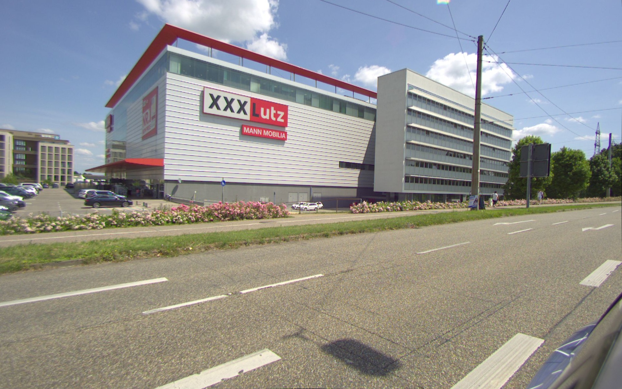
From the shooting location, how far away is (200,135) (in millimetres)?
56454

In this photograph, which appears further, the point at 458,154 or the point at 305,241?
the point at 458,154

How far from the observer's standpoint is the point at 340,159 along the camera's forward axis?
78.0 m

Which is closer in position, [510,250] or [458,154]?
[510,250]

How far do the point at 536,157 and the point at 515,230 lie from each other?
19.8 meters

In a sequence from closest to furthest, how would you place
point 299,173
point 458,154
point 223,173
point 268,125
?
1. point 223,173
2. point 268,125
3. point 299,173
4. point 458,154

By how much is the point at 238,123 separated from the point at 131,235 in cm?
5397

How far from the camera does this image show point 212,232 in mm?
9394

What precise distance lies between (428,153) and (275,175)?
3408 cm

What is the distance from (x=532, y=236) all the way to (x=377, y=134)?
6290cm

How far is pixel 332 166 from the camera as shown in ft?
251

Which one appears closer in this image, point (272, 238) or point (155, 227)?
point (272, 238)

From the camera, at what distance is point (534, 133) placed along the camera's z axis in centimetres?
3980

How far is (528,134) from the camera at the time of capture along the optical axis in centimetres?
4016

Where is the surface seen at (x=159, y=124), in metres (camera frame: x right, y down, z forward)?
(-25.11, -10.93, 54.93)

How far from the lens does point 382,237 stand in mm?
10426

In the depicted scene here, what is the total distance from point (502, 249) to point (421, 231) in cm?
377

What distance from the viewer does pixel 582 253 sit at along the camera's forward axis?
7.66 metres

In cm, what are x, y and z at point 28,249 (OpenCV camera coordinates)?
(-568, 115, 658)

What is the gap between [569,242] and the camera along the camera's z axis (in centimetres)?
926

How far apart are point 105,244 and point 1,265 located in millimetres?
1748

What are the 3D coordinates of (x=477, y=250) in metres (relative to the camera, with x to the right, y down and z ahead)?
(4.37, 1.46, 8.26)

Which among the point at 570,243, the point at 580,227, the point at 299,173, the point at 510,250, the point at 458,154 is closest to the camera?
the point at 510,250
